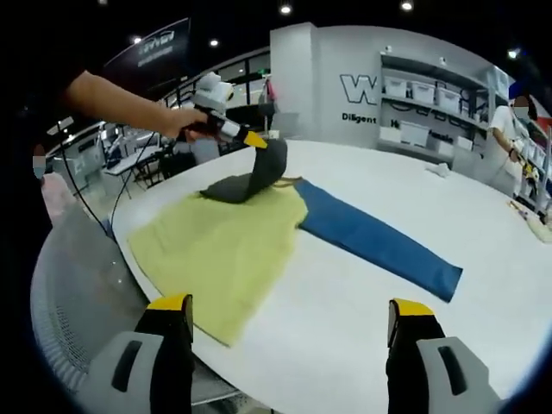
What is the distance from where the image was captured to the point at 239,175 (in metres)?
0.605

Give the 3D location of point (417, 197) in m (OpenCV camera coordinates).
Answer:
(0.383, -0.055, 0.434)

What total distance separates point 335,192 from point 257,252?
10.70 inches

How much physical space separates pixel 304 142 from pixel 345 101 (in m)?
1.787

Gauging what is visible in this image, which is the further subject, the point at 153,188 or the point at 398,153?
the point at 398,153

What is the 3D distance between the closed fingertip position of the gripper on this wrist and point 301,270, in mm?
124

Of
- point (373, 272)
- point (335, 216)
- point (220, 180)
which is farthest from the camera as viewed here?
point (220, 180)

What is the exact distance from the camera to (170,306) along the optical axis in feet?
0.250

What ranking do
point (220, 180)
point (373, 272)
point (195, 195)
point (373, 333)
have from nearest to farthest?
point (373, 333) → point (373, 272) → point (195, 195) → point (220, 180)

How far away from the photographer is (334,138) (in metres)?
2.570

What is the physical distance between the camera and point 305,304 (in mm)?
202

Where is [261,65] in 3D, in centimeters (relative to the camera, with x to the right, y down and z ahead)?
(-51.1, -315.0, 285.3)

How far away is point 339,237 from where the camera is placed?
0.999 ft

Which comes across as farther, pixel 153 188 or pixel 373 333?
pixel 153 188

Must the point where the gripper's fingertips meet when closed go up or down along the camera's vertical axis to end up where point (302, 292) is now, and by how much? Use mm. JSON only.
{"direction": "down", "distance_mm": 42}

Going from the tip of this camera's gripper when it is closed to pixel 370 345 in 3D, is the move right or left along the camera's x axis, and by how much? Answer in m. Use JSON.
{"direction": "right", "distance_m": 0.080}

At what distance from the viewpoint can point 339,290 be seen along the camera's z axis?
216mm

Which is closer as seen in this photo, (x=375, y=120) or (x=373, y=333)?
(x=373, y=333)

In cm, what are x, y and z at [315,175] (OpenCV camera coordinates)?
(9.4, -13.0, 57.3)

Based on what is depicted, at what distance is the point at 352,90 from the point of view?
2065mm

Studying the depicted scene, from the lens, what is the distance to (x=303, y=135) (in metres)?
2.541

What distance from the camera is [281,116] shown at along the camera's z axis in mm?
2345

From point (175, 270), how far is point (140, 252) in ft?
0.394

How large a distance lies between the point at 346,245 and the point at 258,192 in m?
0.267

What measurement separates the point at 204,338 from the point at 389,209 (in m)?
0.431

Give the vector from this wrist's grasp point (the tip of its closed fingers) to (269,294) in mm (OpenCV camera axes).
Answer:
(-32, 44, 88)

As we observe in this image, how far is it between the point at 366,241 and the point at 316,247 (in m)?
0.089
